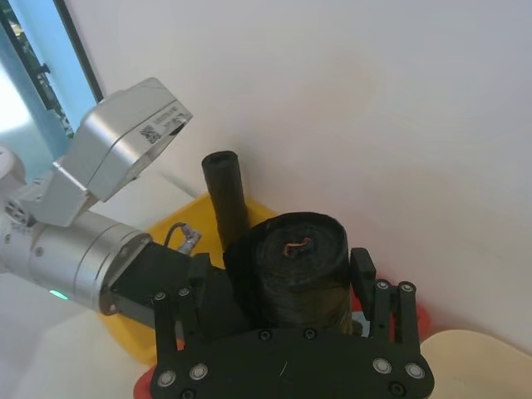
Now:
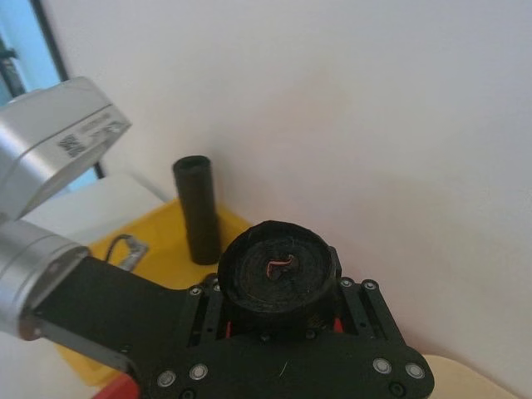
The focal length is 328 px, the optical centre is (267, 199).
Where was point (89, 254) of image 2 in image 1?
[151, 240]
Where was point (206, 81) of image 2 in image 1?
[229, 81]
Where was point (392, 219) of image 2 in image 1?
[413, 200]
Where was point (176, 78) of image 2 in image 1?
[201, 80]
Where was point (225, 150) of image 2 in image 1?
[250, 145]
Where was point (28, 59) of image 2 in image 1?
[59, 71]
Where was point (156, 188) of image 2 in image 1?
[186, 185]
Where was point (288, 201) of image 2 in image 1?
[312, 189]
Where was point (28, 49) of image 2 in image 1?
[59, 62]
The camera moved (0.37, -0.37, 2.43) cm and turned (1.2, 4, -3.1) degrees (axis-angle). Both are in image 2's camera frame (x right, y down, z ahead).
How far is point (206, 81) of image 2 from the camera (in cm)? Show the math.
Same point in image 1: (229, 81)
Lens distortion: small
Corrected for the turn = (229, 81) rotated by (-1.2, -4, 3.1) degrees = (212, 85)
Disparity in x = 212 - 206 = 6 px, too small to triangulate
Depth by eye ≈ 37.3 cm
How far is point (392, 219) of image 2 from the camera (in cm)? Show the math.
Same point in image 1: (413, 200)
Lens distortion: small
Corrected for the turn = (413, 200) rotated by (-1.2, -4, 3.1) degrees = (386, 214)
Disparity in x = 386 - 392 = -6 px, too small to triangulate
Depth by eye ≈ 27.8 cm
